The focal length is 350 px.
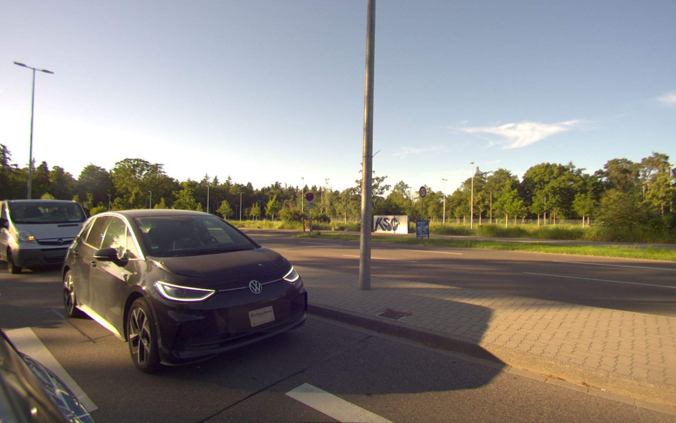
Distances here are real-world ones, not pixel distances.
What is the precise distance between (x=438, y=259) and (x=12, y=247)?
11923 millimetres

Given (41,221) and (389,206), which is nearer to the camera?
(41,221)

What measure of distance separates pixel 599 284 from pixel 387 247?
10.0 meters

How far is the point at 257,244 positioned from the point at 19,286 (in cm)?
644

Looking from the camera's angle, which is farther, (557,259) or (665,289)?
(557,259)

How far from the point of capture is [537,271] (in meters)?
9.10

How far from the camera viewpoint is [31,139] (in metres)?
26.1

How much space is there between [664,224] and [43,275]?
91.0 feet

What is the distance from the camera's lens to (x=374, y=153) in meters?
6.24

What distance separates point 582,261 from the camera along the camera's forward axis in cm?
1133

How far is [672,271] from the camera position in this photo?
30.0ft

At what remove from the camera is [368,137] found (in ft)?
20.1

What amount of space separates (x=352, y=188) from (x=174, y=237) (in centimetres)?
2720

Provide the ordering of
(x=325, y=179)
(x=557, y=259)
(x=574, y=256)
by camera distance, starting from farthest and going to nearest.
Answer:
(x=325, y=179), (x=574, y=256), (x=557, y=259)

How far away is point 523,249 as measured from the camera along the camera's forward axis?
15216 mm

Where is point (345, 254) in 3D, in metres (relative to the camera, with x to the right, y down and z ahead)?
(0.46, 1.61, 13.13)

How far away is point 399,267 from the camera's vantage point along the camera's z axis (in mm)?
9617

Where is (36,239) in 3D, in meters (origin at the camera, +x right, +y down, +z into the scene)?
(-7.71, 0.74, 9.15)

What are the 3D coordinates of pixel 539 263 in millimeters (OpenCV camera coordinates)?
(6163, 1548, 10458)

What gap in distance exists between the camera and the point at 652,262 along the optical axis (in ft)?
37.9

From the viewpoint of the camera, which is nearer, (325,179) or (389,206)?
(389,206)

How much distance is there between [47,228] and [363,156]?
9027 mm

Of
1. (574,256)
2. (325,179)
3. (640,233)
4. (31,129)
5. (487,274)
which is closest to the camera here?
(487,274)
